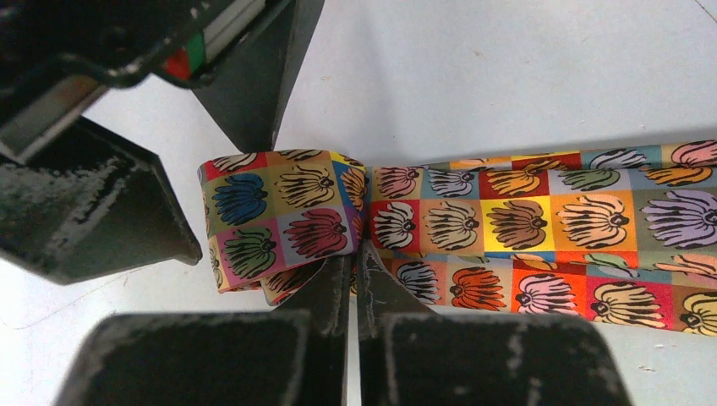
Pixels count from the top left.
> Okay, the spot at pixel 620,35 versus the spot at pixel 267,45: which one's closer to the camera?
the spot at pixel 267,45
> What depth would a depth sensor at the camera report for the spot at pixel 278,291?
around 12.1 cm
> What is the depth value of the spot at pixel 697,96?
around 12.1 cm
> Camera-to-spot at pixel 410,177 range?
around 14.3 cm
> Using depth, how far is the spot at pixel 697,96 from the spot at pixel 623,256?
around 6.0 cm
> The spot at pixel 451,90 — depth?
around 15.4 cm
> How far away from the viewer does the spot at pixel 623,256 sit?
around 11.5 cm
